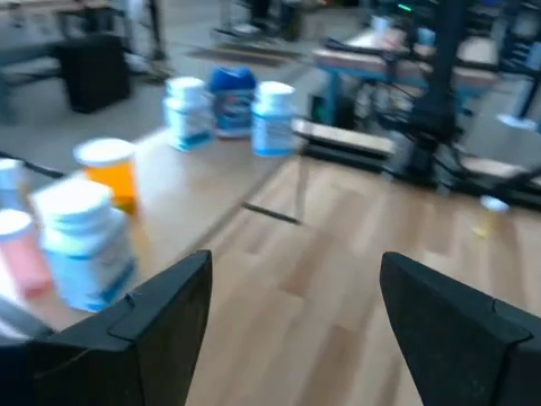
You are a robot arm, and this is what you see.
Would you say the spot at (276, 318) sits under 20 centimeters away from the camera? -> no
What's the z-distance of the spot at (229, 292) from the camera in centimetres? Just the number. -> 47.3
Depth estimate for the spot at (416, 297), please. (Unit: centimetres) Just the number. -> 8.6
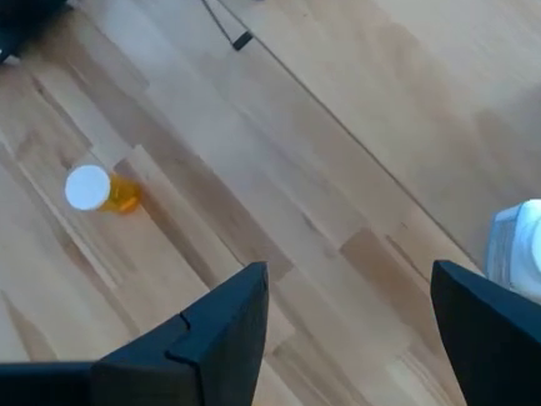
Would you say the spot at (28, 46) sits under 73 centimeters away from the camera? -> yes
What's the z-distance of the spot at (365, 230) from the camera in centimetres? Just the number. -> 41.8
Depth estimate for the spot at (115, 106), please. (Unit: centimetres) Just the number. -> 51.2
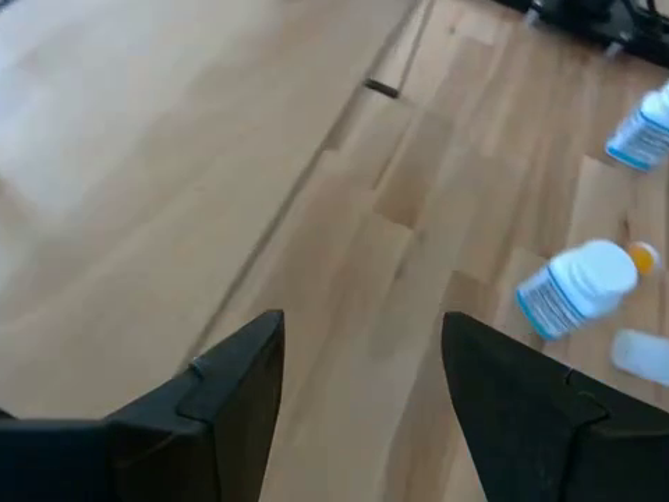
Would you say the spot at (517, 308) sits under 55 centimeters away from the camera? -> yes
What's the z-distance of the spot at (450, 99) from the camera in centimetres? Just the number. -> 48.1
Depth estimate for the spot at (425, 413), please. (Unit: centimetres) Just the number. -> 32.0
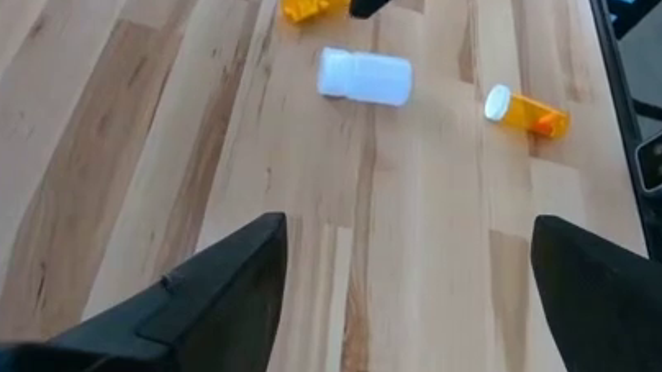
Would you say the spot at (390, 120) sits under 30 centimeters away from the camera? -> no
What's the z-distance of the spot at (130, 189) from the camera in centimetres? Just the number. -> 30.7
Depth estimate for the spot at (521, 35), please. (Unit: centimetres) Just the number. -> 46.1
